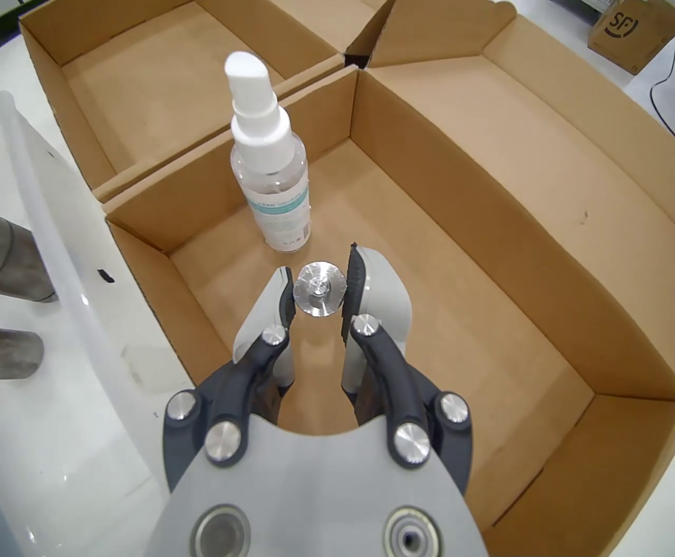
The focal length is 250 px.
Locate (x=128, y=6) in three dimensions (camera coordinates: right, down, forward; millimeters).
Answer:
(-259, -331, 283)

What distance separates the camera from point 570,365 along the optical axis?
185 millimetres

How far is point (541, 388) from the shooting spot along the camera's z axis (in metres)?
0.18

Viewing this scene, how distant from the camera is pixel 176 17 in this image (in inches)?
12.20

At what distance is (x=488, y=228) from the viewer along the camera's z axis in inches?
7.21

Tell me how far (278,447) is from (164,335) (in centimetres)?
10.5

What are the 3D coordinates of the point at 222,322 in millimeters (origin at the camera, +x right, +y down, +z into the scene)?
(-84, 43, 192)

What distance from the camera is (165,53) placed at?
286 mm

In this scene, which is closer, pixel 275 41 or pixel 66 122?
pixel 66 122

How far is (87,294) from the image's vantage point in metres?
0.11

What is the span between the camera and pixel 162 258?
192 mm

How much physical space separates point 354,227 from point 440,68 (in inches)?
6.65

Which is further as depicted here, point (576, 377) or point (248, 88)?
point (576, 377)

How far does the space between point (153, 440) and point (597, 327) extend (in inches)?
9.95

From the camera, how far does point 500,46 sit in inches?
10.35

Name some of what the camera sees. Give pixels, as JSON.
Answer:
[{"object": "clear spray bottle", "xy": [269, 157]}]

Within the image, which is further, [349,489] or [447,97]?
[447,97]

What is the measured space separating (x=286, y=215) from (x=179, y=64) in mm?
283
